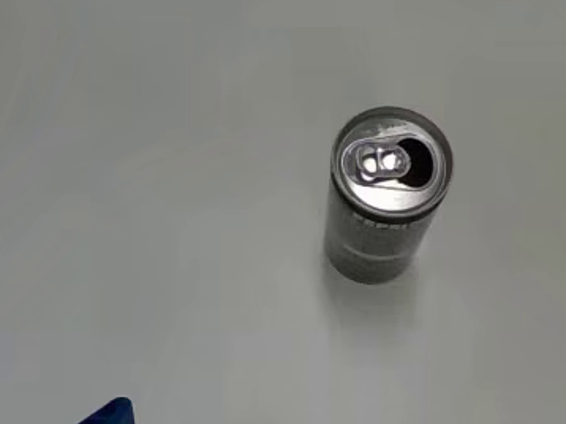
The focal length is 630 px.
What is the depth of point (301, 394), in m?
0.314
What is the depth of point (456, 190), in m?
0.370
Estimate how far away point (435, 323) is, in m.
0.338
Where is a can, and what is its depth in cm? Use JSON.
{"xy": [386, 200], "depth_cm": 25.5}
